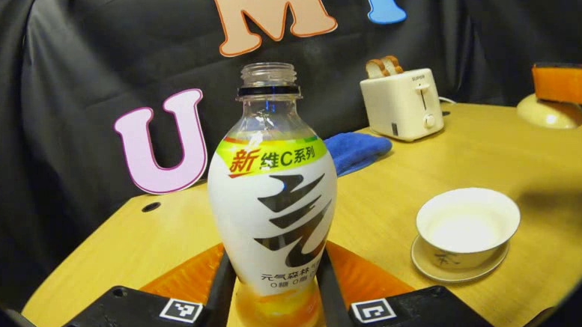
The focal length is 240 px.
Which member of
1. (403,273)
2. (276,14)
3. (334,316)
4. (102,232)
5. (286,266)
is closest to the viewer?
(334,316)

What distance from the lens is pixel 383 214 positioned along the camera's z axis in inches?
10.84

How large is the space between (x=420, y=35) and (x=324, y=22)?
0.368 metres

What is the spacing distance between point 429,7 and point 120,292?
1.058 metres

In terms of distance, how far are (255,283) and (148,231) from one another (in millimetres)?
377

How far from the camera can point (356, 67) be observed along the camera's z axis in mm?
642

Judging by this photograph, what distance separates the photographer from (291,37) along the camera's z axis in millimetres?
579

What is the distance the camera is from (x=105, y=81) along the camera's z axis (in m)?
0.493

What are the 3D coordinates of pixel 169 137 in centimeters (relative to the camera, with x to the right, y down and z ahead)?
(-33.4, -7.7, 59.6)

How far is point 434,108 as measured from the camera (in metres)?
0.436

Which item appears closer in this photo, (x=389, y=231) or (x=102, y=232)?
(x=389, y=231)

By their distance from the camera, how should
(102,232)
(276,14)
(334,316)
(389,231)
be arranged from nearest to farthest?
(334,316), (389,231), (102,232), (276,14)

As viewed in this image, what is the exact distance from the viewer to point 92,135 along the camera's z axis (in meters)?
0.519

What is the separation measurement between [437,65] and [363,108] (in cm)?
38.1

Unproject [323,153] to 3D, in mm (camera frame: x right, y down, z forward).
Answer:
(13, -5, 97)

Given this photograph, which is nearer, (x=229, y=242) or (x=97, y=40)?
(x=229, y=242)

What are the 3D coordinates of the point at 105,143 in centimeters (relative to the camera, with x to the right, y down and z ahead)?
(-53.6, -5.2, 54.0)

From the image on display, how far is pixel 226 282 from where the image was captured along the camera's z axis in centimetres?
9.9

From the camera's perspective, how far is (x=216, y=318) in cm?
7.3

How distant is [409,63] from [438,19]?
0.288 metres

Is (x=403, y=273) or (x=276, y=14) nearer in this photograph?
(x=403, y=273)

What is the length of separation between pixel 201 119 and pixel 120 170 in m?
0.306

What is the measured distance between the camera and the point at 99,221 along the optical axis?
22.11 inches
